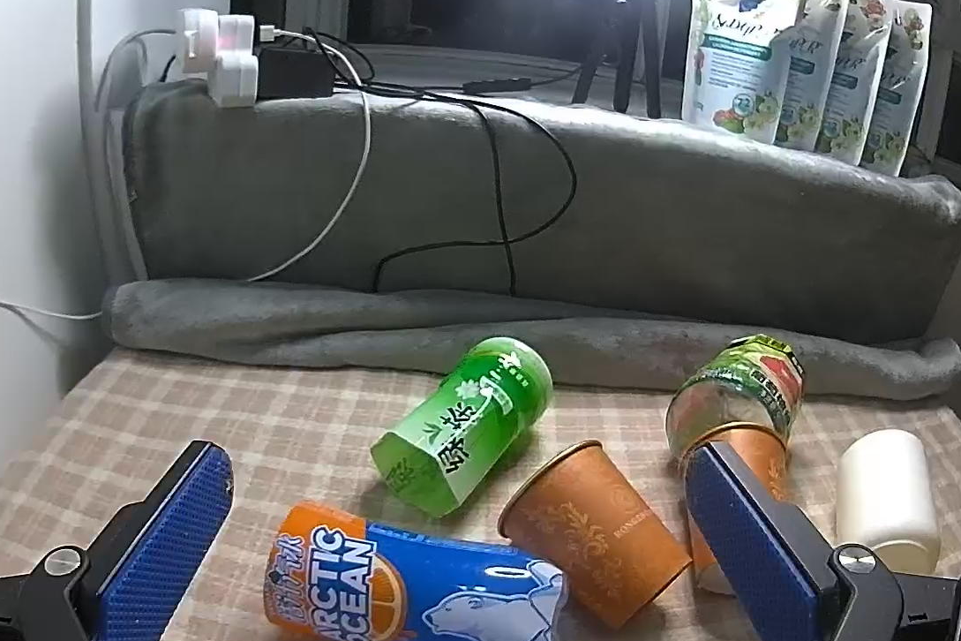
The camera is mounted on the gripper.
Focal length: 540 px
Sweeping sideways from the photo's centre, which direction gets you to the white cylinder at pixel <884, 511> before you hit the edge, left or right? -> right
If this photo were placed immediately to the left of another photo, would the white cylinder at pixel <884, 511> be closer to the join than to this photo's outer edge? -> yes
